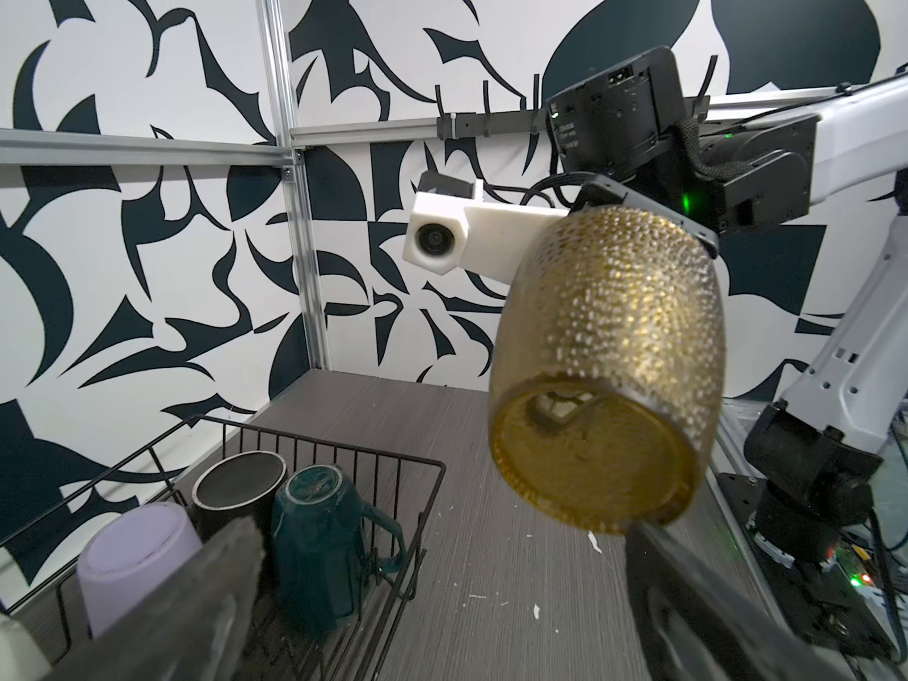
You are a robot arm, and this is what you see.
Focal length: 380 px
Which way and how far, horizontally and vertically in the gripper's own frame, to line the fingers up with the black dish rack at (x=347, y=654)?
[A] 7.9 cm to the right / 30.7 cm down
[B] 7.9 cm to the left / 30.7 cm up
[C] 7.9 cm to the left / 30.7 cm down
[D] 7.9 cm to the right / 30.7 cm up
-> [C] 7.9 cm to the left / 30.7 cm down
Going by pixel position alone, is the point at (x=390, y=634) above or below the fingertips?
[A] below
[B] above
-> [A] below
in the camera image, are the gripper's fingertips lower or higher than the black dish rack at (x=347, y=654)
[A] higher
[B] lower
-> [A] higher
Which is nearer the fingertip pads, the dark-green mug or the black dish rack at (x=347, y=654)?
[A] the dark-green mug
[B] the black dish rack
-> [A] the dark-green mug
